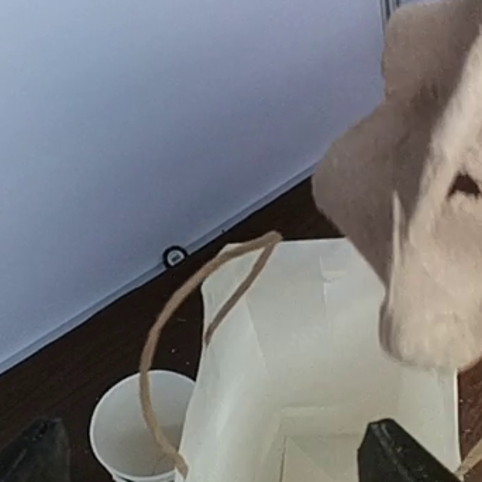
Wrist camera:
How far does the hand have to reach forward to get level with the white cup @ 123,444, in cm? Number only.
15.7
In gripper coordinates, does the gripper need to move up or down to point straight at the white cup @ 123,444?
down
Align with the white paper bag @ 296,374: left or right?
right
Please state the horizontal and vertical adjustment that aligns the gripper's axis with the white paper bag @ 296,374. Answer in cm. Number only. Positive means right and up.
[6.7, -19.2]
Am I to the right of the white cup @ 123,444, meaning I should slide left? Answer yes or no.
Yes.
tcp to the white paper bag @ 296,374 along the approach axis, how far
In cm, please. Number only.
21.4
